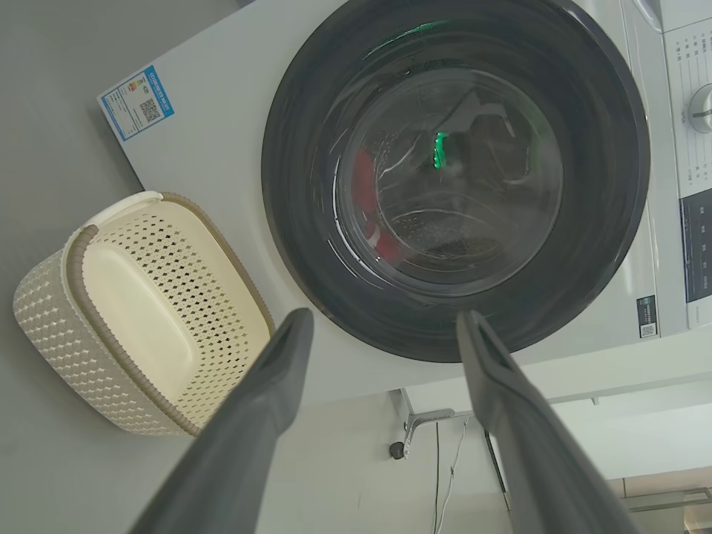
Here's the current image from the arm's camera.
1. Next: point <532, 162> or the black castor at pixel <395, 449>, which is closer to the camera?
point <532, 162>
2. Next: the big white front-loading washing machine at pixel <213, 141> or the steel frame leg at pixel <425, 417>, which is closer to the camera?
the big white front-loading washing machine
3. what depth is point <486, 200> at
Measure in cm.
51.8 centimetres
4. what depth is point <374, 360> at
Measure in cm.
59.1 centimetres
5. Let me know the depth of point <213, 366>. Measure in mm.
592 millimetres
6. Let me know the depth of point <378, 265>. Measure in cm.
57.2 centimetres
